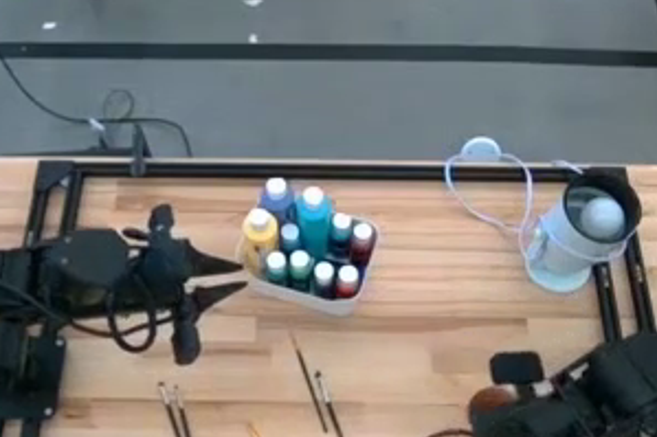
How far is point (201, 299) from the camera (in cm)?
77.6
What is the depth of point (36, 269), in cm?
73.3
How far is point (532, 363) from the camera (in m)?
0.836
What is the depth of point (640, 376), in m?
0.647
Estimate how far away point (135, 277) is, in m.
0.760
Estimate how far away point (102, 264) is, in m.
0.676
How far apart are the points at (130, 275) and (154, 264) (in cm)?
4.3
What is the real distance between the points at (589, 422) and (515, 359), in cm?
17.1
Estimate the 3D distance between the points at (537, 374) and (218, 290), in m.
0.388
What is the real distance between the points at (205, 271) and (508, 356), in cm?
37.4
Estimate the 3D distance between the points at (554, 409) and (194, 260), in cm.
41.7
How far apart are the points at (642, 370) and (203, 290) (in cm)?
45.7
